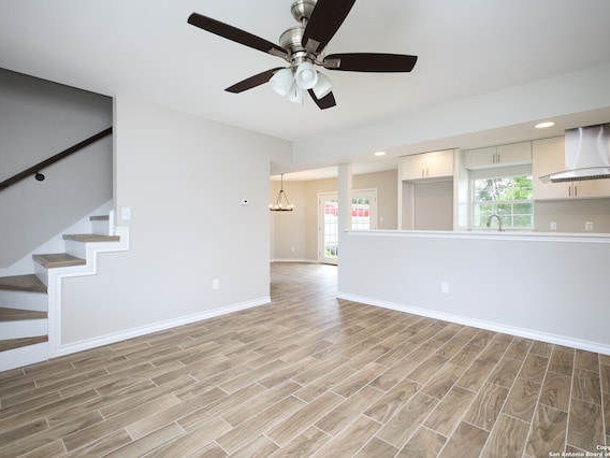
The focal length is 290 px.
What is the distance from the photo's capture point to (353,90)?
2.89 metres

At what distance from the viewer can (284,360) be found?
99.0 inches

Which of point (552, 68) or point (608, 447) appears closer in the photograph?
point (608, 447)

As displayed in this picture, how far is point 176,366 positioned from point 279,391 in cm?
96

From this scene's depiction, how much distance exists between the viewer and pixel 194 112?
135 inches

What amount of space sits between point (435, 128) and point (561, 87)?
1073 mm

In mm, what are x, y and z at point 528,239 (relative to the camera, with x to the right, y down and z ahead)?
(2319, 107, 3090)

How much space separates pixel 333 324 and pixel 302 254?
18.8 ft

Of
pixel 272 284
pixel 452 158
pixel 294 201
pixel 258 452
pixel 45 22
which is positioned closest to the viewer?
pixel 258 452

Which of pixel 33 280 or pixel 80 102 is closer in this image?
pixel 33 280

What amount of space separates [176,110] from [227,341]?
2.62 m

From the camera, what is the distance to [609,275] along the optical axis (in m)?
2.70

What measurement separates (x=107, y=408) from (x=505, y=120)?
13.4 feet

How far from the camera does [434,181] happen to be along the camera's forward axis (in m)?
5.44

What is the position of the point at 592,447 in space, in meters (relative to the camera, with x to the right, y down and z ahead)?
(1.50, 1.14, 1.56)

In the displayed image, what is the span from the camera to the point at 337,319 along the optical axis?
359cm

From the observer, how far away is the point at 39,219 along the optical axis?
3244 mm

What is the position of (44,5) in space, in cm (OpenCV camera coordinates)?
(-156, -133, 172)

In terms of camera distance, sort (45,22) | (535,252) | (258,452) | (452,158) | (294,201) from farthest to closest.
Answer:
1. (294,201)
2. (452,158)
3. (535,252)
4. (45,22)
5. (258,452)

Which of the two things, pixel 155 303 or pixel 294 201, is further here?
pixel 294 201

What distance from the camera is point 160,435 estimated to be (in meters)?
1.61

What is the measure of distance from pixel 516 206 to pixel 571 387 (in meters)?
3.40

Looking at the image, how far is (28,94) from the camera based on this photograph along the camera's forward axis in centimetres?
316
